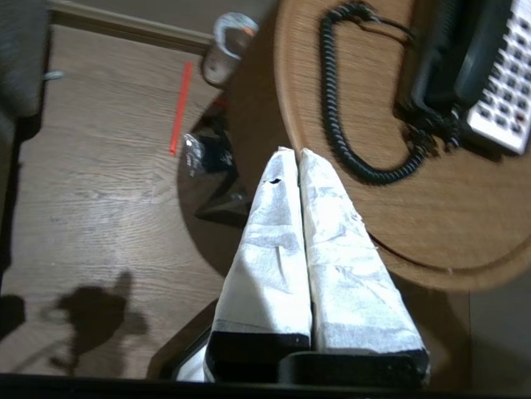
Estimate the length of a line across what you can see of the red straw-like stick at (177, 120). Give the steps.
Real size ≈ 23.1 cm
Endpoints: (171, 154), (189, 62)
Apparent size = √((189 - 171)² + (154 - 62)²) = 94 px
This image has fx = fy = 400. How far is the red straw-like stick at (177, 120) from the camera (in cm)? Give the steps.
Distance = focal length × real size / apparent size = 400 × 23.1 / 94 = 98.3 cm
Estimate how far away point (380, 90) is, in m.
0.39
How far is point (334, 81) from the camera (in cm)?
36.1
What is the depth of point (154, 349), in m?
0.84
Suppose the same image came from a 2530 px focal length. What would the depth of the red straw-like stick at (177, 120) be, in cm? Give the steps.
Distance = focal length × real size / apparent size = 2530 × 23.1 / 94 = 621.7 cm
